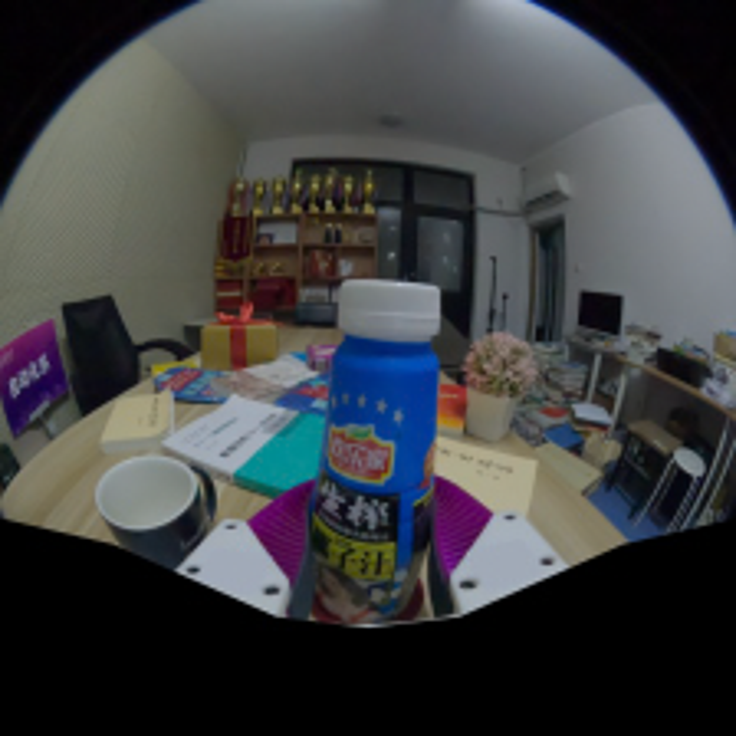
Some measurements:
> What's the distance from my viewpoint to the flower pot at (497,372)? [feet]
1.3 feet
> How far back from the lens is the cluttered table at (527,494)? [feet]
0.9 feet
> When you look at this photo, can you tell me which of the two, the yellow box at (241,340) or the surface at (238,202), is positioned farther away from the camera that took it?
The surface at (238,202)
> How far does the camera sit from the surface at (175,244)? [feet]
6.4 feet
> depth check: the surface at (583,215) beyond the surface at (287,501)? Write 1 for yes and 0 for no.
1
